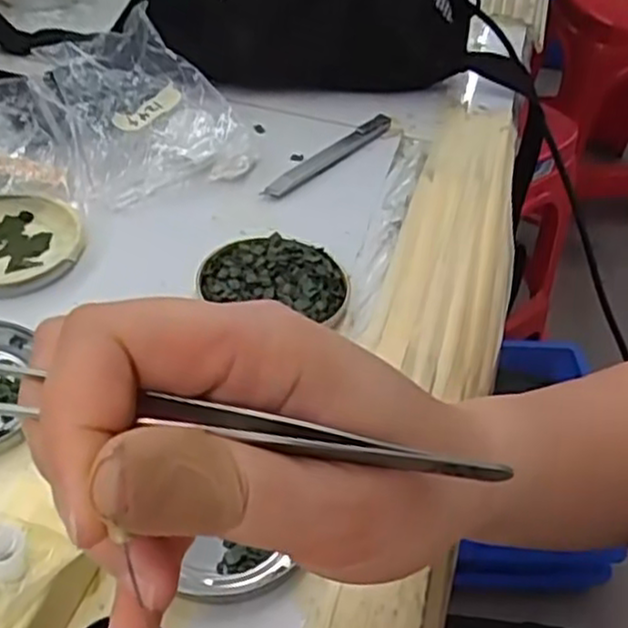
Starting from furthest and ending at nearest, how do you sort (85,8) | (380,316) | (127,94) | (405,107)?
(85,8) → (405,107) → (127,94) → (380,316)

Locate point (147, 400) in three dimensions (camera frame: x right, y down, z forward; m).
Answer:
(-0.035, 0.019, 0.155)

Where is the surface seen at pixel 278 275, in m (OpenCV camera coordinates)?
(-0.019, -0.020, 0.397)

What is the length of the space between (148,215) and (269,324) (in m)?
0.30

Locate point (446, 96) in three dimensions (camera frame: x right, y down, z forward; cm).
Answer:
(10.5, -17.2, 59.6)

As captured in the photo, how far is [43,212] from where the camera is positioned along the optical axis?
0.42 metres

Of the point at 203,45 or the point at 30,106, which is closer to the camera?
the point at 30,106

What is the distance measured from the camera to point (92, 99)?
47.5cm

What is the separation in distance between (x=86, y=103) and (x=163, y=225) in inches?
3.96

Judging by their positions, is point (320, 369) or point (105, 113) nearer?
point (320, 369)

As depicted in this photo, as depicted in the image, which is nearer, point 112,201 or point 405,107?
point 112,201

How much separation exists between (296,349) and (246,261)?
9.60 inches

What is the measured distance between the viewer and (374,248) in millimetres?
440

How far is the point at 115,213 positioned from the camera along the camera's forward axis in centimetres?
44.0

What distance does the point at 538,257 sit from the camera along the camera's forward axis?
1395mm

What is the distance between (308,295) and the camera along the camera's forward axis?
0.38m

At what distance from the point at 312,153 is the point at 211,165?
0.258 ft

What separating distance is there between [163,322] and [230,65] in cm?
47.9

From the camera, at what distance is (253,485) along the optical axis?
0.15 metres

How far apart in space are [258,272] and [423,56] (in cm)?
29.2

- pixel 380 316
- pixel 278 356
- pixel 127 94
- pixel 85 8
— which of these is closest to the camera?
pixel 278 356

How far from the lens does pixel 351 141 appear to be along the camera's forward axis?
0.52m

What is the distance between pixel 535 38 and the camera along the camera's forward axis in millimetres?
720
